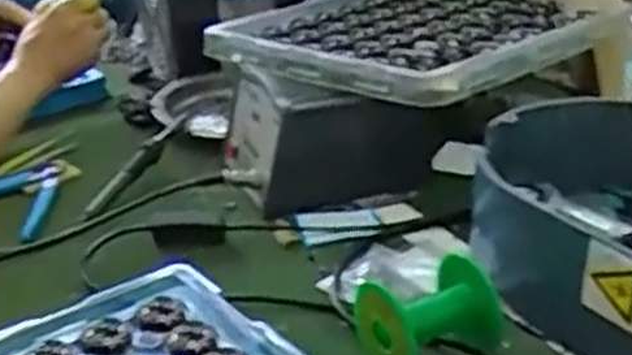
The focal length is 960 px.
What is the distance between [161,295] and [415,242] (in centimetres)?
22.4

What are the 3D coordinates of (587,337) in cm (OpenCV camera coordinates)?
(18.3, 10.8, 64.0)

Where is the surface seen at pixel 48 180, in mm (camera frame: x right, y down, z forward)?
(-246, 2, 893)

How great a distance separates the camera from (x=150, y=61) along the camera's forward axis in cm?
114.4

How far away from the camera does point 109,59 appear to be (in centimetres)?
117.8

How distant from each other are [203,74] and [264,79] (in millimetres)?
232

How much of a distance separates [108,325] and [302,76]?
0.975 feet

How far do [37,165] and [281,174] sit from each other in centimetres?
25.9

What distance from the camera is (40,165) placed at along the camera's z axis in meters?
0.919

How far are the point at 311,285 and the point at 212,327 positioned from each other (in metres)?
0.116

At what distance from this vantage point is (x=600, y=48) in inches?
38.05

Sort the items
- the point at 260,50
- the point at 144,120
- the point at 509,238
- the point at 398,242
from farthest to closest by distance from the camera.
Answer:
the point at 144,120
the point at 260,50
the point at 398,242
the point at 509,238

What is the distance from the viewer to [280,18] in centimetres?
97.3

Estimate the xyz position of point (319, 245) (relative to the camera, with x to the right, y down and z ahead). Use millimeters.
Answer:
(3, 55, 777)

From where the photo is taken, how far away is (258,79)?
0.844 meters

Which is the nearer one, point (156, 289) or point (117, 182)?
point (156, 289)

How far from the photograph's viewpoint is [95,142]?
39.00 inches

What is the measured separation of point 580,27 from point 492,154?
25.8cm

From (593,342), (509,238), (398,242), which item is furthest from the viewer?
(398,242)

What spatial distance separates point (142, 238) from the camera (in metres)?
0.782

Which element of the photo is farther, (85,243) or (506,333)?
(85,243)

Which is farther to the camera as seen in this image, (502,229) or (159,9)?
(159,9)

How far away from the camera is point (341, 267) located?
2.414ft
